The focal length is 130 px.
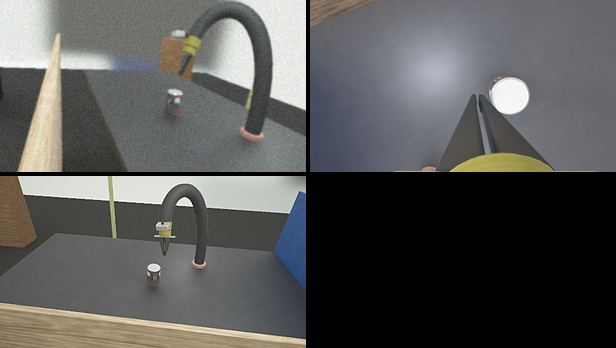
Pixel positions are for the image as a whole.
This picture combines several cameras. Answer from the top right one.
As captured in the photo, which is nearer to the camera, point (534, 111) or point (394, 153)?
point (534, 111)

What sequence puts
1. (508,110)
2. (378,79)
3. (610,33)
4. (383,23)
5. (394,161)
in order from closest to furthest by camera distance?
(508,110)
(610,33)
(383,23)
(378,79)
(394,161)

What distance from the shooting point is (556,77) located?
333 mm

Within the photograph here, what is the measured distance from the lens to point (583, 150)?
0.345m

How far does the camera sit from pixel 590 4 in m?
0.304

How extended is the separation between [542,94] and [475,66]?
19.3 cm

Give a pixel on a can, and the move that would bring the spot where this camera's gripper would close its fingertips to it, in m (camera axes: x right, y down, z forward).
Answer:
[509, 94], offset (0.071, 0.001, 0.089)

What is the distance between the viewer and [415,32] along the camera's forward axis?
37.4cm

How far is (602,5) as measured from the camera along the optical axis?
0.301 metres

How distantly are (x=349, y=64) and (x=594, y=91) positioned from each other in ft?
2.340

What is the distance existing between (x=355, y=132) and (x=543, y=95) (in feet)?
1.999

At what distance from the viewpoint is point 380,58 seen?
40.0 centimetres

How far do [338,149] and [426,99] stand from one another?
0.393 metres

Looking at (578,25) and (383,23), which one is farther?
(383,23)

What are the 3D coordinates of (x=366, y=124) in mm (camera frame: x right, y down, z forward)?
(-328, 130, 437)

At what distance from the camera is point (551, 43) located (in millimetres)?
326

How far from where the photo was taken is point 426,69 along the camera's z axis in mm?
383

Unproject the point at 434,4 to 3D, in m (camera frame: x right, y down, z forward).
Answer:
(-0.079, -0.225, 0.357)
